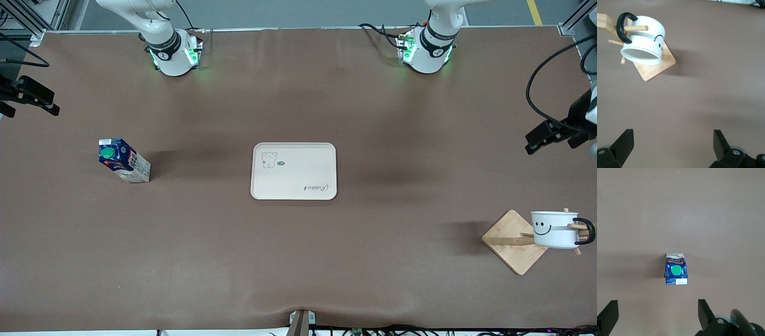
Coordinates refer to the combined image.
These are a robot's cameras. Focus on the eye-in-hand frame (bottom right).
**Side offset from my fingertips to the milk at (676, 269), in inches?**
It comes to 1.7 in to the right.

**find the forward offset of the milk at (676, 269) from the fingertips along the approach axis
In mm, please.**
That'd be 269 mm.

